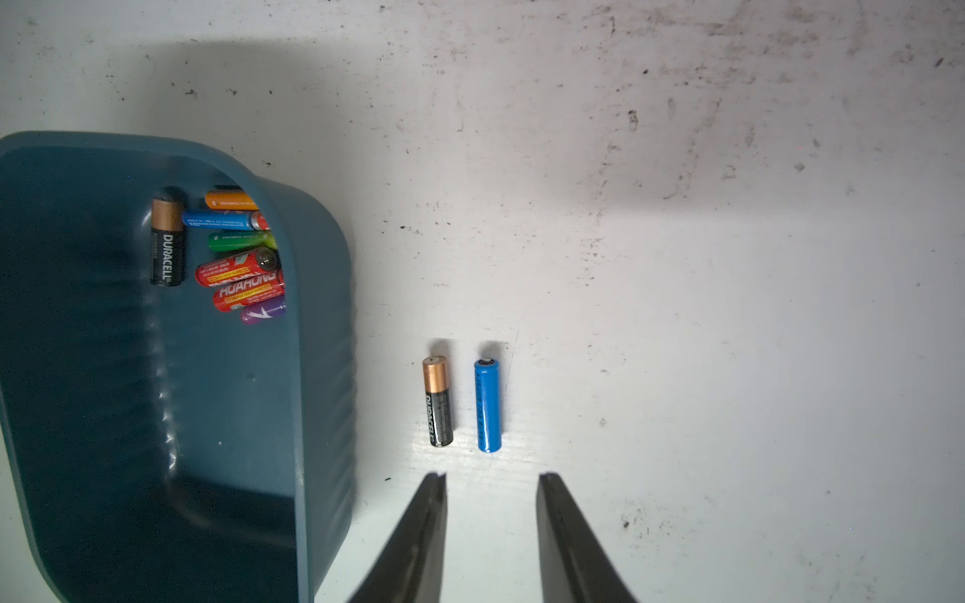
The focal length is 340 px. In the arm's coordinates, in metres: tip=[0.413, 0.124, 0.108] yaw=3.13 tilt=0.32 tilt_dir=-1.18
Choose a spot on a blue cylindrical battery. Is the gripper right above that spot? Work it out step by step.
Blue cylindrical battery: at (487, 367)
Spot straight below the gripper: (507, 364)
Error right in the picture ≈ -0.009 m
Error up in the picture ≈ 0.002 m
Picture right, in the arm's axes = (cos(yaw), sin(yaw)) = (cos(3.13), sin(3.13)) = (-1.000, 0.012)
Picture up, in the arm's axes = (-sin(yaw), cos(yaw)) = (-0.012, -1.000)
Move = error right · picture right + error up · picture up = -0.009 · (-1.000, 0.012) + 0.002 · (-0.012, -1.000) = (0.009, -0.002) m
Goal = tip + move = (0.413, 0.124) + (0.009, -0.002) = (0.422, 0.122) m
Distance to move = √(0.009² + (-0.002)²) = 0.009 m
Lined up (within 0.02 m)? 0.009 < 0.02, so yes
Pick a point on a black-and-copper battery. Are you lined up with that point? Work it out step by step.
Black-and-copper battery: at (433, 365)
Spot straight below the gripper: (507, 364)
Error right in the picture ≈ -0.039 m
Error up in the picture ≈ 0.002 m
Picture right, in the arm's axes = (cos(yaw), sin(yaw)) = (cos(3.13), sin(3.13)) = (-1.000, 0.012)
Picture up, in the arm's axes = (-sin(yaw), cos(yaw)) = (-0.012, -1.000)
Move = error right · picture right + error up · picture up = -0.039 · (-1.000, 0.012) + 0.002 · (-0.012, -1.000) = (0.039, -0.002) m
Goal = tip + move = (0.413, 0.124) + (0.039, -0.002) = (0.452, 0.122) m
Distance to move = √(0.039² + (-0.002)²) = 0.039 m
Lined up (within 0.02 m)? 0.039 ≥ 0.02, so no
